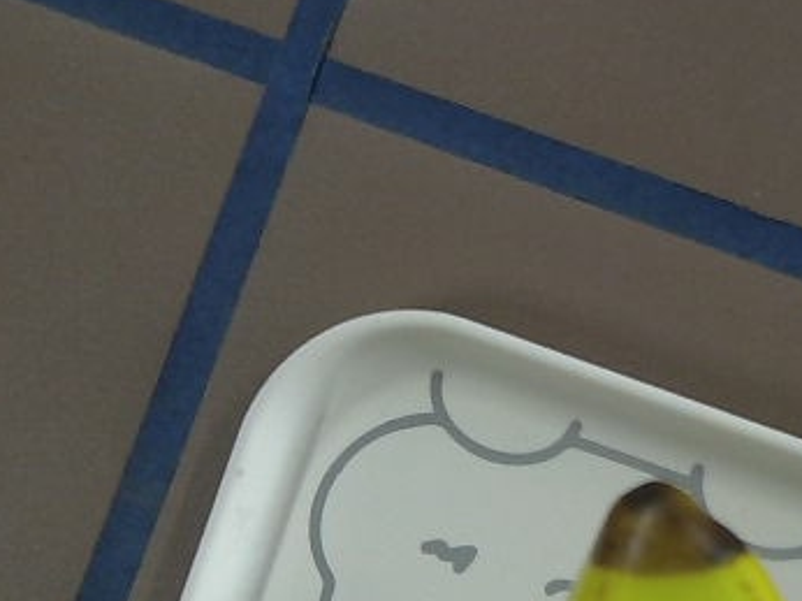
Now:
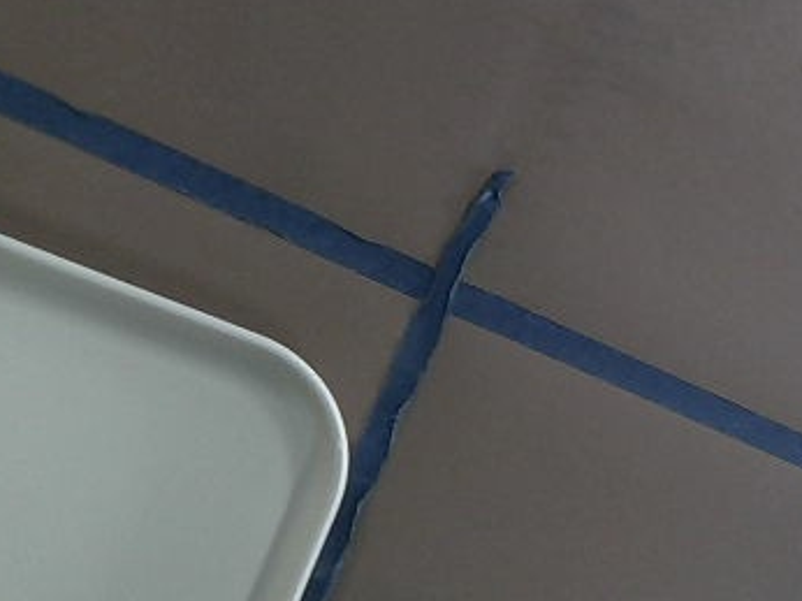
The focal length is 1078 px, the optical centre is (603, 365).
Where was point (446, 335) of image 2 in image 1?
out of view
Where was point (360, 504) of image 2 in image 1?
out of view
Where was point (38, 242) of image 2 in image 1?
out of view
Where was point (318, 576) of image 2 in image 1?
out of view
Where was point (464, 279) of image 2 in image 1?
out of view
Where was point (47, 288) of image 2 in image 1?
out of view
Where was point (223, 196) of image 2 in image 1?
out of view
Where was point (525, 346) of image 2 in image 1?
out of view
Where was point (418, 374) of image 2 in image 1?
out of view
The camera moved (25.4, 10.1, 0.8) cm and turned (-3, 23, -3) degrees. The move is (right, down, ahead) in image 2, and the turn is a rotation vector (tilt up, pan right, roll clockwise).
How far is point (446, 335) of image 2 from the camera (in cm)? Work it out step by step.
Same point in image 1: out of view, so can't triangulate
Depth ≈ 30.2 cm
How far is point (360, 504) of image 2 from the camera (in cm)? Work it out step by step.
Same point in image 1: out of view, so can't triangulate
Depth ≈ 29.6 cm
